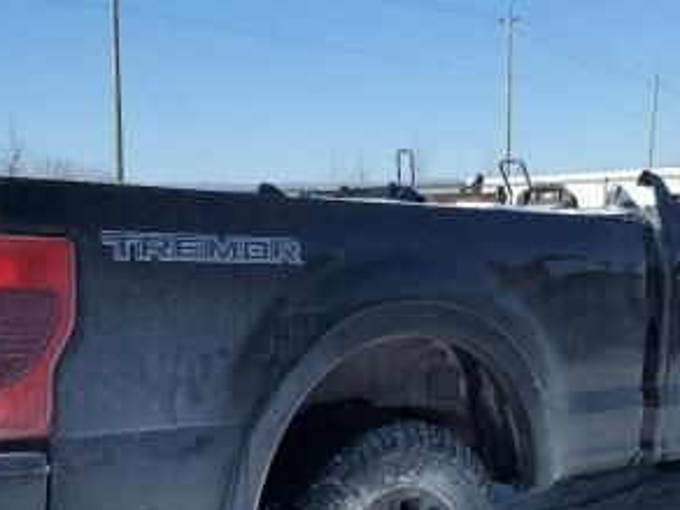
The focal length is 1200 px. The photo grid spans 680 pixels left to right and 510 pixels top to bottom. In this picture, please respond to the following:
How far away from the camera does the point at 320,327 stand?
131 inches

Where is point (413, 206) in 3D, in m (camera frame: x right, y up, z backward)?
(0.22, 0.15, -3.65)

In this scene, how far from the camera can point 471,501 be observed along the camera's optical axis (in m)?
3.65

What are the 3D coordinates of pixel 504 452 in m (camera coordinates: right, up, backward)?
(0.57, -0.68, -4.07)

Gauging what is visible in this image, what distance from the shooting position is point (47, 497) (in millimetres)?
2875

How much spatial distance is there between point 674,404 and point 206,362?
2098 millimetres

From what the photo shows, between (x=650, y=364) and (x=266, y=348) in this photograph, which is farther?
(x=650, y=364)

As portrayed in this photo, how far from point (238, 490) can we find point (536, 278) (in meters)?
1.33

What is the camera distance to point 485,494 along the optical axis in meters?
3.68

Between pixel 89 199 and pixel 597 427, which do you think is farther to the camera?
pixel 597 427

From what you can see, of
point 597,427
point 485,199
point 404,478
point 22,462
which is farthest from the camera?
point 485,199

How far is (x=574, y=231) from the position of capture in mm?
4116

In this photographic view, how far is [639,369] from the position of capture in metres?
4.32

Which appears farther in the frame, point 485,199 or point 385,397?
point 485,199

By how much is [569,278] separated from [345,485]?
118 cm

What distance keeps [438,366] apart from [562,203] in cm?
162

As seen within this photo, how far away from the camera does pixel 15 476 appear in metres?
2.83

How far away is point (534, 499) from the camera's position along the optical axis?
169 inches

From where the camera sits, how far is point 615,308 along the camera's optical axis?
13.8ft

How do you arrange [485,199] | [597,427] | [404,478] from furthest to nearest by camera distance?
[485,199] > [597,427] > [404,478]

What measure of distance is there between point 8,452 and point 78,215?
0.59 m

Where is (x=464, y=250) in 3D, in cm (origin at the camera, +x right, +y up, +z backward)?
(39, 1, -373)

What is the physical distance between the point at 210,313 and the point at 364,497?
71 centimetres
